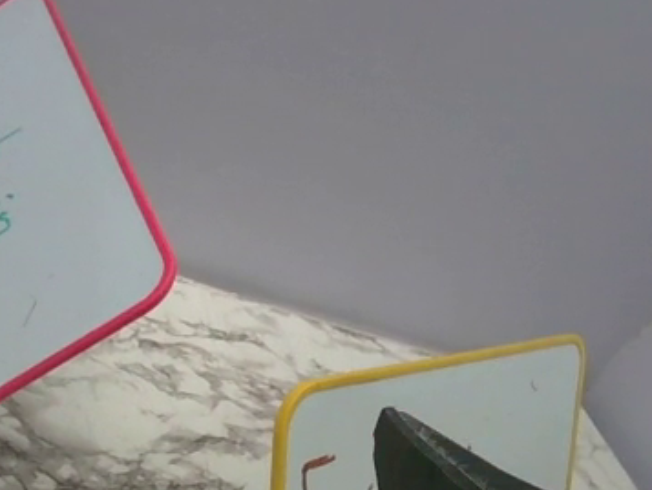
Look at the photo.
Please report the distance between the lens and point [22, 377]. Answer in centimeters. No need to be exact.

Somewhere near 39 cm.

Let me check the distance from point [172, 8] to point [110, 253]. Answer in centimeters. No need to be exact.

About 37 cm.

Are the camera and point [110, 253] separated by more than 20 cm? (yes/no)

yes

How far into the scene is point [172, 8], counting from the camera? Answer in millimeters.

Close to 725 mm.

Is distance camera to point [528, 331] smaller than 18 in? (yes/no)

no

